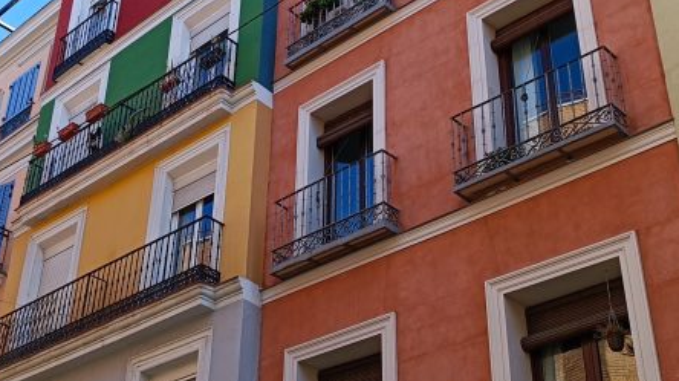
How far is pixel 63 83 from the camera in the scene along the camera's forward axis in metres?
20.0

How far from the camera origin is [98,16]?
66.5ft

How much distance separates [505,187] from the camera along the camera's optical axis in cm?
1134

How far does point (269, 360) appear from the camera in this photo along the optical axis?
12.9m

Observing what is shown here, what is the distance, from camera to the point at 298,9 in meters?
16.0

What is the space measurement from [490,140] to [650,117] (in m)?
1.86

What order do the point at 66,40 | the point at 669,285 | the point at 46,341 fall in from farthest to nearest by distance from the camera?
the point at 66,40 > the point at 46,341 > the point at 669,285

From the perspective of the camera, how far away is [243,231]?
13927 millimetres

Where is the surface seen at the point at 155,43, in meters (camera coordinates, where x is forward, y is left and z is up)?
(18.29, 3.21, 2.55)

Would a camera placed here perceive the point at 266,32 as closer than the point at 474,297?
No

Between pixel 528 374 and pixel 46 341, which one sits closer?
pixel 528 374

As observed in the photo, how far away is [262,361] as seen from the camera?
12963 mm

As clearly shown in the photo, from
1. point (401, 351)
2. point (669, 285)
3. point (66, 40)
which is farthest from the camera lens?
point (66, 40)

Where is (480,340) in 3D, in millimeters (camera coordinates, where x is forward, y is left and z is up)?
(10767, -1402, -1497)

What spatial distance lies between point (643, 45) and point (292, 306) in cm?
504

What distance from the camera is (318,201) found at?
44.8 feet

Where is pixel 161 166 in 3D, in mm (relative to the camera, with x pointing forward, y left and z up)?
(16034, 2718, 374)

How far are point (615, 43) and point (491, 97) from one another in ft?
5.18

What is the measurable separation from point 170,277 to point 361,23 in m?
4.27

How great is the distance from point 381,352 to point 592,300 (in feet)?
8.09

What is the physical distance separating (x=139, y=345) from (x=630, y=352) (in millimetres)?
6919

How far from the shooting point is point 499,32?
42.3ft

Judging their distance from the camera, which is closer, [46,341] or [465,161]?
[465,161]
